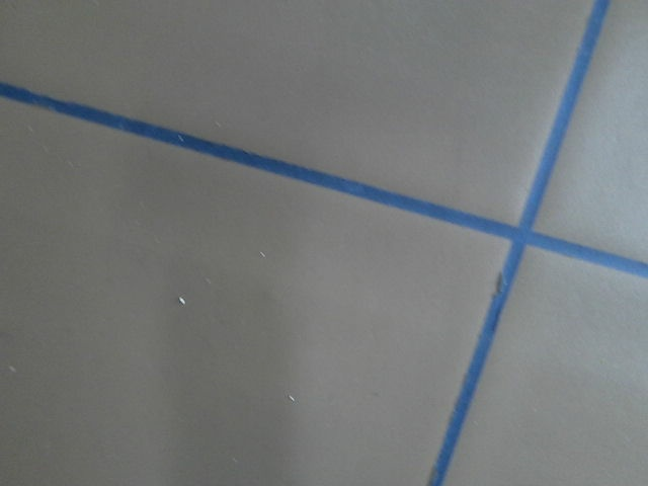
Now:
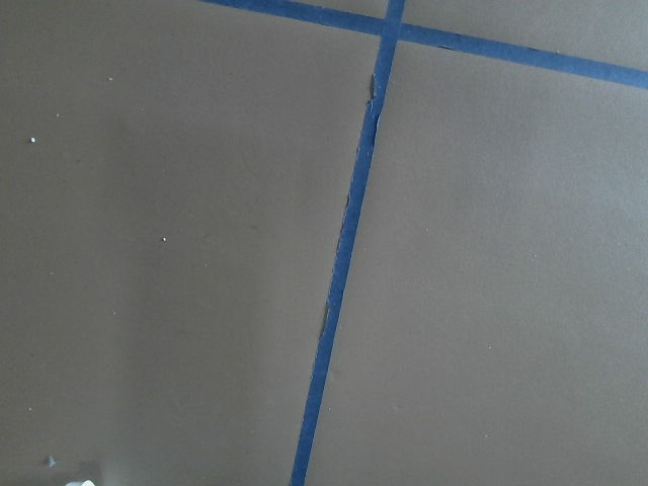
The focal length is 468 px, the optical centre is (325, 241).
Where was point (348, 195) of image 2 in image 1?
[468, 375]
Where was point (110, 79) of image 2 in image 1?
[264, 254]
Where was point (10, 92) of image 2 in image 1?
[169, 256]
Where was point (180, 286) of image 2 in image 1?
[303, 441]
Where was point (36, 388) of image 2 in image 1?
out of view
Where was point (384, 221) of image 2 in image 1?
[497, 399]
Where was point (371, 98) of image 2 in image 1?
[496, 292]
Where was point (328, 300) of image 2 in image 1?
[438, 465]
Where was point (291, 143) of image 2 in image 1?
[421, 324]
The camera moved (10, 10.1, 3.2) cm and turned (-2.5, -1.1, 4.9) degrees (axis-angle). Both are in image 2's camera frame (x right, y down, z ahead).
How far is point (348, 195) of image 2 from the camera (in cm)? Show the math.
Match in image 1: (468, 375)
Lens distortion: small
Corrected for the turn = (468, 375) rotated by (2.5, 1.1, -4.9) degrees = (486, 341)
Parallax in y = 341 - 195 = 146 px
Pixels from centre = 341 - 241 = 100 px
Depth = (focal length · move down - pixels from centre · move ahead) / parallax = (468 · 10.1 - 100 · 3.2) / 146 = (4726.8 - 320) / 146 = 4406.8 / 146 = 30.2 cm
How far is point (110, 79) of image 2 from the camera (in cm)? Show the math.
Match in image 1: (264, 254)
Lens distortion: small
Corrected for the turn = (264, 254) rotated by (2.5, 1.1, -4.9) degrees = (274, 238)
Parallax in x = 274 - 110 = 164 px
Pixels from centre = 274 - 325 = -51 px
Depth = (focal length · move right - pixels from centre · move ahead) / parallax = (468 · 10 - (-51) · 3.2) / 164 = (4680 - (-163.2)) / 164 = 4843.2 / 164 = 29.5 cm
